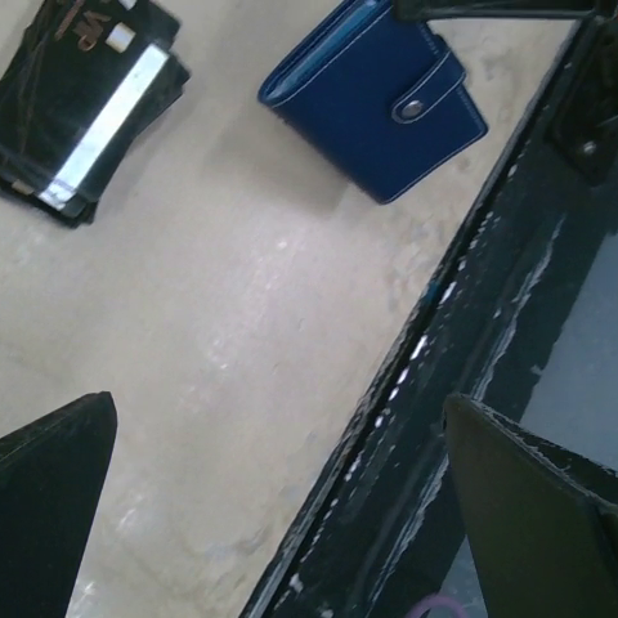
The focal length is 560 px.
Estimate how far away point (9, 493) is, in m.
0.094
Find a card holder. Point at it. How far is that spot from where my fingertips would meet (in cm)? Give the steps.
Where the fingertips would meet: pixel (276, 404), depth ≈ 14.8 cm
Card holder: pixel (363, 89), depth ≈ 25.6 cm
Ahead = object depth − fingertip depth = 25.6 − 14.8 = 10.8 cm
Right of the fingertips ≈ 3.5 cm
Down from the fingertips ≈ -12.8 cm
Distance = √(ahead² + right² + down²) = √(10.8² + 3.5² + (-12.8)²) = 17.1 cm
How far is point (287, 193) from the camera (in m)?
0.333
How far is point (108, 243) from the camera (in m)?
0.285
